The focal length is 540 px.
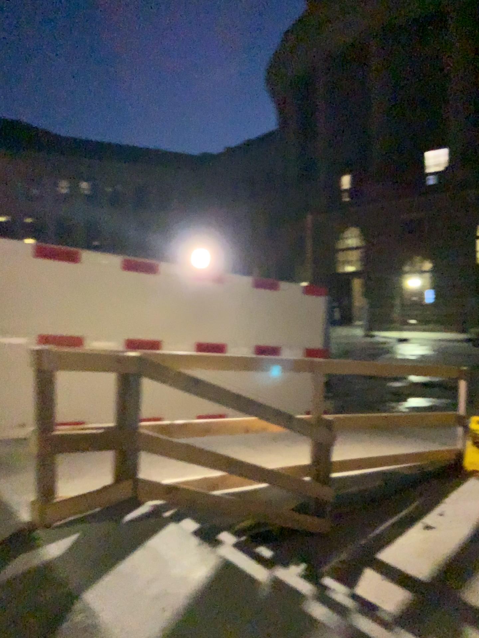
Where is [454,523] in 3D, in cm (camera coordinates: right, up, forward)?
(193, -189, 480)

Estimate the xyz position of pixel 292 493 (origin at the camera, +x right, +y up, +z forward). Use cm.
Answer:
(47, -159, 469)

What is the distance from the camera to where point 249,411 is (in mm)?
4262

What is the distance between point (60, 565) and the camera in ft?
9.01

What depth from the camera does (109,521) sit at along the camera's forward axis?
325 centimetres

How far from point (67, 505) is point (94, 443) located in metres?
0.43

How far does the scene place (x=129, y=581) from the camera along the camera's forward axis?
8.36 ft

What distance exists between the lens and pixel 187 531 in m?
3.13

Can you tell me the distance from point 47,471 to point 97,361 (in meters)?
0.73

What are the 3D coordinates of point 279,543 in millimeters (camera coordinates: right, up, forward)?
(328, -1852, 4293)

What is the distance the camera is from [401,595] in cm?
374

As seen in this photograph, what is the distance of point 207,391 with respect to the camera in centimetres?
398

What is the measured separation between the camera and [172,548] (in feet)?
9.37

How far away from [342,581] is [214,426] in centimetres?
146

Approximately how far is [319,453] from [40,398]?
258 cm

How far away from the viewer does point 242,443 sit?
14.7ft
